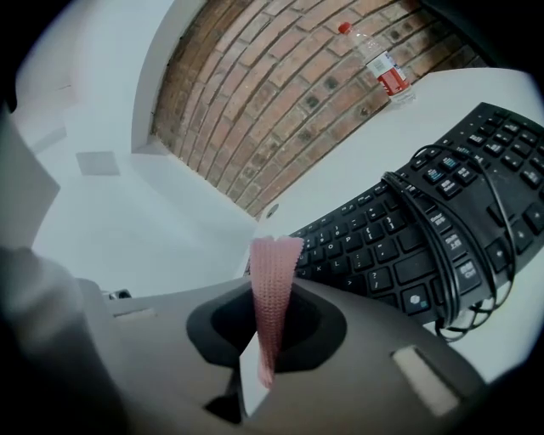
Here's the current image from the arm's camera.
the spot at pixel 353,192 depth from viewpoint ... 179 millimetres.
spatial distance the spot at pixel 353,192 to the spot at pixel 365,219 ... 94 millimetres.
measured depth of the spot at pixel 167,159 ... 484 millimetres.
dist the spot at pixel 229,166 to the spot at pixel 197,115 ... 240 millimetres.
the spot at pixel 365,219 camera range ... 103 millimetres.
